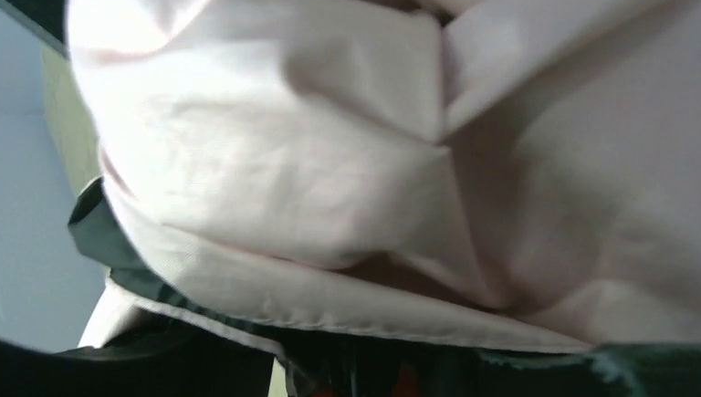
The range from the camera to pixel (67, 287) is 599 millimetres.
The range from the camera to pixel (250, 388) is 99 millimetres.
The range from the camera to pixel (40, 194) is 657 millimetres.
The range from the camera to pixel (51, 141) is 715 millimetres.
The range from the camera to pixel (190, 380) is 66 millimetres.
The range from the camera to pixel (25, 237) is 612 millimetres.
